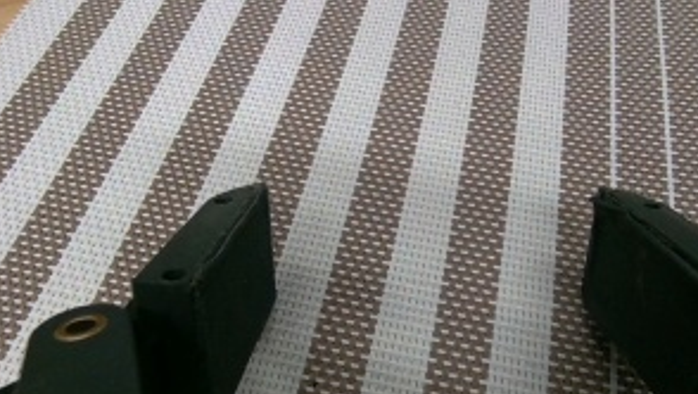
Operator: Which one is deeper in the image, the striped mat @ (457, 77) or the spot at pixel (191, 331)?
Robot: the striped mat @ (457, 77)
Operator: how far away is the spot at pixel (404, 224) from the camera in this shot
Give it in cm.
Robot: around 11.3 cm
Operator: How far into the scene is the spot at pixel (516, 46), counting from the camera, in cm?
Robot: around 13.8 cm
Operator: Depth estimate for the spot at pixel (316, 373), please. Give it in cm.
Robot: around 9.8 cm
